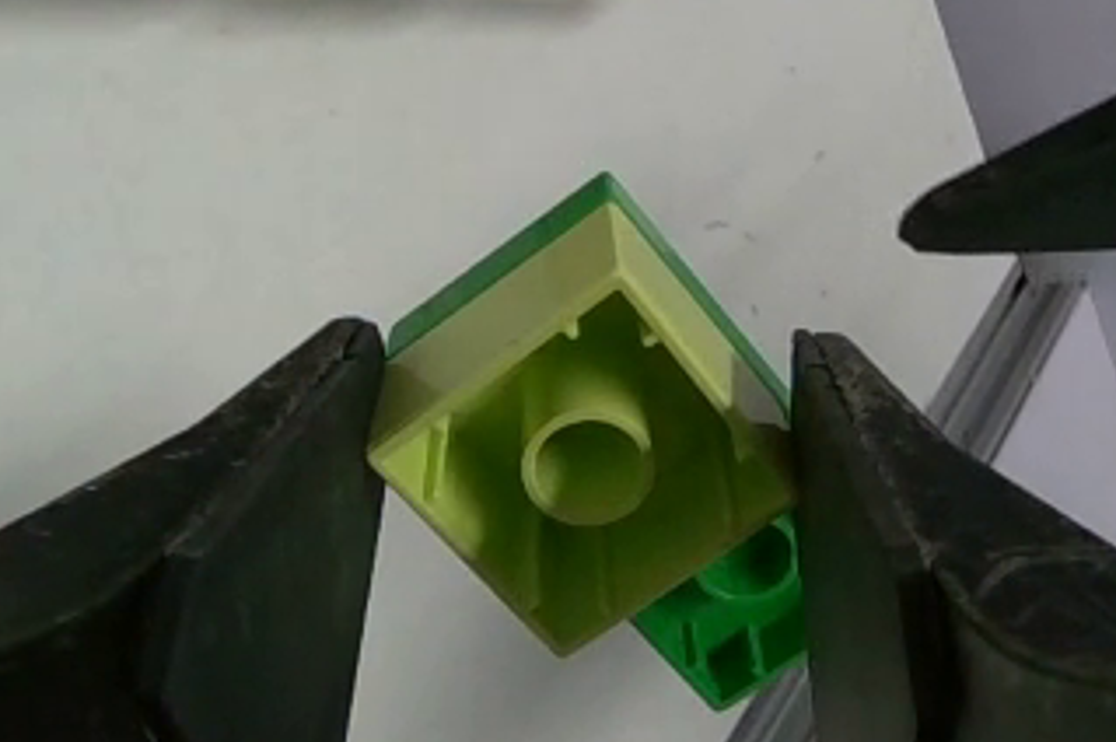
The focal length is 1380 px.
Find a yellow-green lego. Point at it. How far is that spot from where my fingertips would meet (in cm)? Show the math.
Where the fingertips would meet: at (588, 360), depth ≈ 14.9 cm
Yellow-green lego: at (582, 421), depth ≈ 14.4 cm
Ahead = object depth - fingertip depth = 14.4 - 14.9 = -0.5 cm
Right of the fingertips ≈ -0.1 cm
Down from the fingertips ≈ 0.6 cm
Straight-line distance = √(ahead² + right² + down²) = √((-0.5)² + (-0.1)² + 0.6²) = 0.8 cm
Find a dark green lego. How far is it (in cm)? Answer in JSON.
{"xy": [729, 628], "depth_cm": 16.7}
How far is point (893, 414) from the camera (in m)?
0.11
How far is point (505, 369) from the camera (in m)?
0.13
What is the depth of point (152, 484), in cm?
9.9
